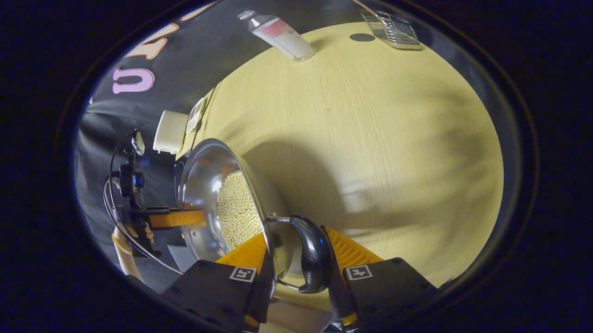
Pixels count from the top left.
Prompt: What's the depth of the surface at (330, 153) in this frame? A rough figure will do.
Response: 19 cm

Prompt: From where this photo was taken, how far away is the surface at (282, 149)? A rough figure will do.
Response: 23 cm

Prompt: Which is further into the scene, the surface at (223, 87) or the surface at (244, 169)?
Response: The surface at (223, 87)

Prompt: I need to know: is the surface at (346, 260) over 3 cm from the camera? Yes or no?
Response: Yes

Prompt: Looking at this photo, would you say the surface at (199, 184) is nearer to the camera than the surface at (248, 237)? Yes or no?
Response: No

